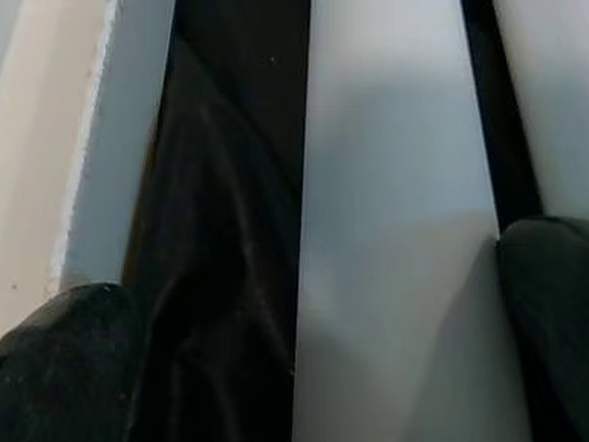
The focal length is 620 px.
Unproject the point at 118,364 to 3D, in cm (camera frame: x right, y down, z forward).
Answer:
(-2.4, 2.0, 8.5)

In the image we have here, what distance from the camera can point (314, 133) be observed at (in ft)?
0.423

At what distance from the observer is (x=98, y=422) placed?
77 mm

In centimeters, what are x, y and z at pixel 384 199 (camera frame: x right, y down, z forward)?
(1.7, -0.4, 11.5)

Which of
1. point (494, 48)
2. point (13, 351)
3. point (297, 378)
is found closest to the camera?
point (13, 351)

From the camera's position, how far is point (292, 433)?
10.2cm

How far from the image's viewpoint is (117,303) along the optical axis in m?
0.092

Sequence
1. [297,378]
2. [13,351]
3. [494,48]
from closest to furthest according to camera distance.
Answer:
[13,351], [297,378], [494,48]

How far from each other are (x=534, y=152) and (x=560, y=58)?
0.065 feet

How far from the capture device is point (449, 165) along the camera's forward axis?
0.118 meters

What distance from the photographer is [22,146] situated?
15.5 centimetres

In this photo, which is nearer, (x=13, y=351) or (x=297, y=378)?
(x=13, y=351)

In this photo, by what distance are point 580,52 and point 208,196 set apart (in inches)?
3.13

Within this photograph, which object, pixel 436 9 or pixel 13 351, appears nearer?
pixel 13 351

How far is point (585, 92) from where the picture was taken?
0.120 meters

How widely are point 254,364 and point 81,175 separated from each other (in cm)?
4.6

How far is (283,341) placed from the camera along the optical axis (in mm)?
113

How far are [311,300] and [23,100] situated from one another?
10.6 centimetres

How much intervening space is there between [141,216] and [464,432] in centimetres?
7.1

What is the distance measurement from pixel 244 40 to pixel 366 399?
9.5 cm

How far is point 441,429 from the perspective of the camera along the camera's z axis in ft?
0.310

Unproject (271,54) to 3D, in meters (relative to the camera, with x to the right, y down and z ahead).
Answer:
(-0.006, -0.041, 0.152)

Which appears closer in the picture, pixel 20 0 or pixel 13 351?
pixel 13 351
